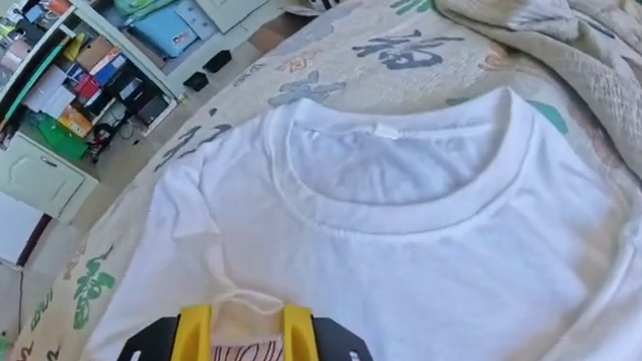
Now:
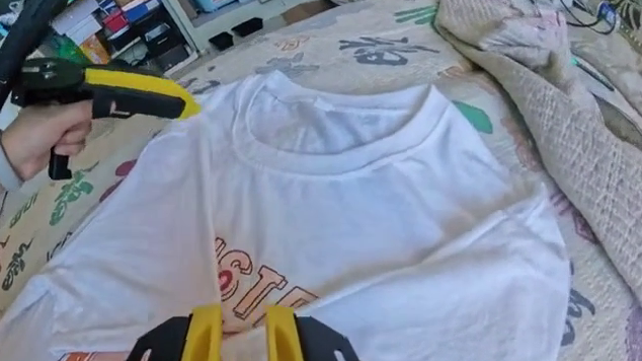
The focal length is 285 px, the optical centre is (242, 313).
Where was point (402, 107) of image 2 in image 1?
[483, 122]
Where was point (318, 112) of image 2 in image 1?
[384, 142]
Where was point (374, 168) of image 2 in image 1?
[491, 213]
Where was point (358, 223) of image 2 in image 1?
[494, 291]
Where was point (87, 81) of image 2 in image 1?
moved
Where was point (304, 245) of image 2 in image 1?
[438, 337]
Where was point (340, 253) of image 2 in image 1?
[484, 337]
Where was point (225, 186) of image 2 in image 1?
[299, 265]
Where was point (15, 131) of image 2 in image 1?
moved
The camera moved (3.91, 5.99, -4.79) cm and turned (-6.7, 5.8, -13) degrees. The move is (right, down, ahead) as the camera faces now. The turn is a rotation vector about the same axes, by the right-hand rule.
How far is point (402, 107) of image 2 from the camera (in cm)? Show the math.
Same point in image 1: (483, 122)
Lens distortion: too large to triangulate
Depth ≈ 16.1 cm
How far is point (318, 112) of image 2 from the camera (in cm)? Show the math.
Same point in image 1: (384, 142)
Lens distortion: too large to triangulate
Depth ≈ 20.0 cm
